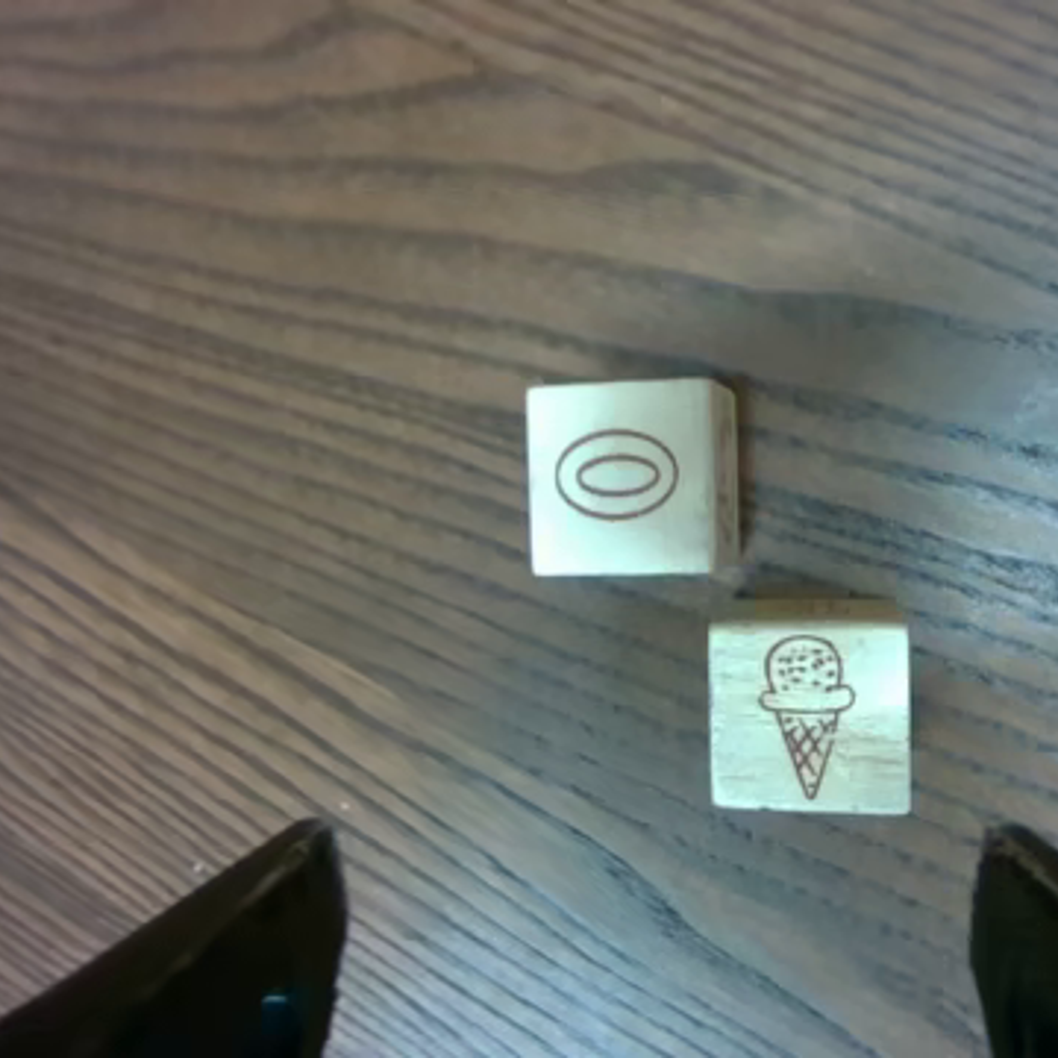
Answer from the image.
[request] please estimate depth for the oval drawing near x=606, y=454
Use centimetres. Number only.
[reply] 14.9
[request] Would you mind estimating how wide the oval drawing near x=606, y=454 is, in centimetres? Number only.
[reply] 1.9
